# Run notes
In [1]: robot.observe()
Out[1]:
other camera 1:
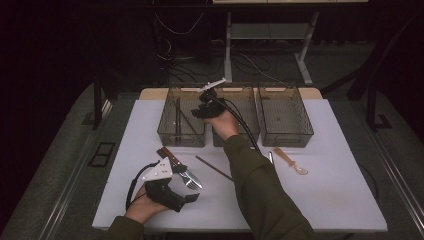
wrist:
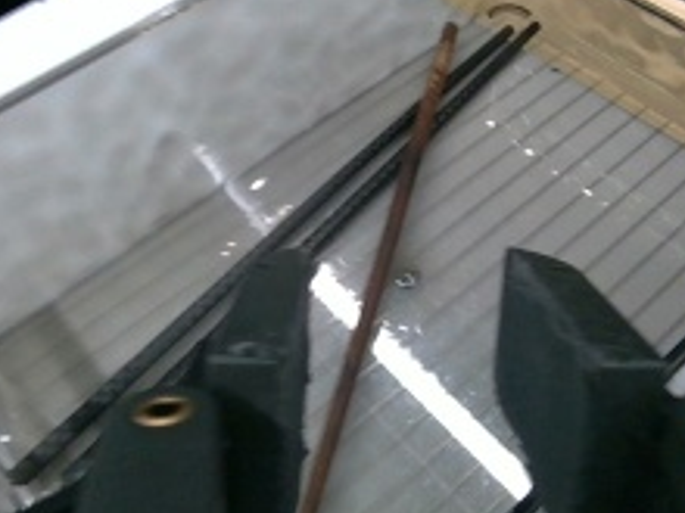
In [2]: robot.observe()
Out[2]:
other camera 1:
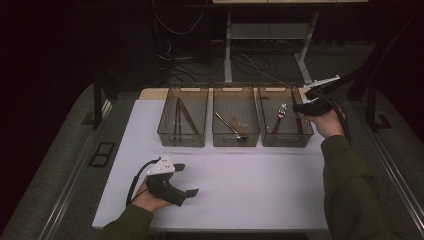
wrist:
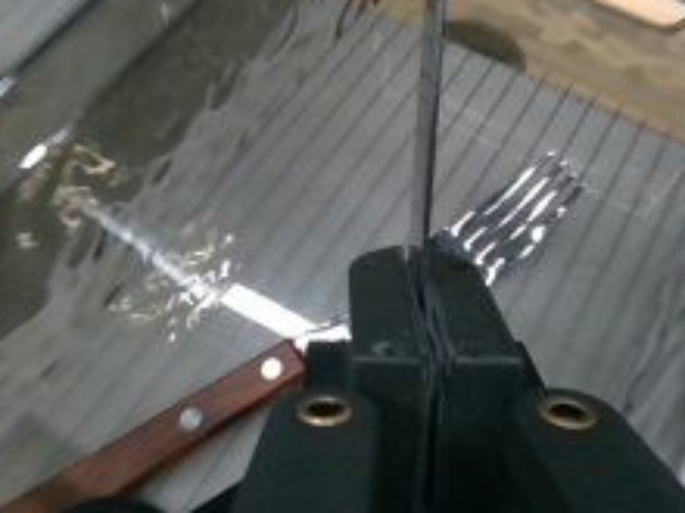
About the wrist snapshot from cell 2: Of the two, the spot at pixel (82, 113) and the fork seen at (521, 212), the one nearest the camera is the spot at pixel (82, 113).
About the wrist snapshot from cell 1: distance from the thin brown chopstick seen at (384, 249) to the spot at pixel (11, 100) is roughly 118 millimeters
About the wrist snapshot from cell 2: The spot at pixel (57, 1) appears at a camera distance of 281 millimeters.
